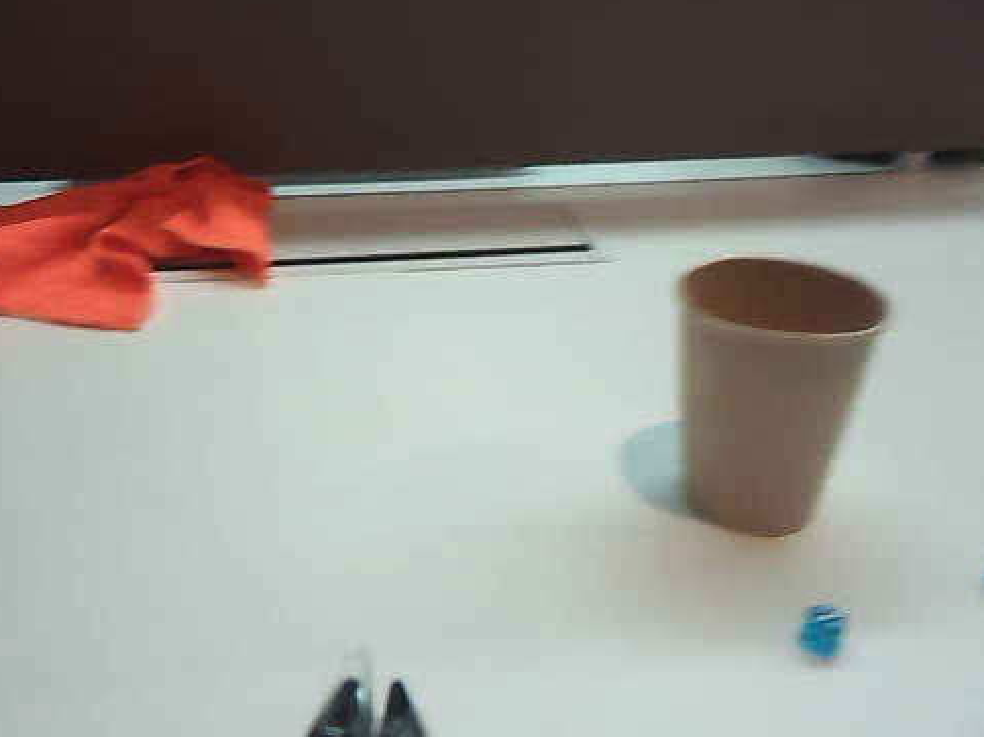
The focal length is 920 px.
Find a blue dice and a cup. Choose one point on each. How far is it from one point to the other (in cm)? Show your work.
Blue dice: pixel (824, 632), depth ≈ 30.4 cm
Cup: pixel (777, 391), depth ≈ 32.3 cm
Difference in the image plane ≈ 7.8 cm
Depth difference = 32.3 - 30.4 = 1.9 cm
Distance = sqrt(difference in the image plane^2 + depth difference^2) = sqrt(7.8^2 + 1.9^2) = 8.0 cm
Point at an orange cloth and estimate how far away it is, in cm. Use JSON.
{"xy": [76, 245], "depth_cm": 57.8}
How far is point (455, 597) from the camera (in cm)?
32.9
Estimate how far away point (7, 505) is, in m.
0.37
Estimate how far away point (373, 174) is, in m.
0.72
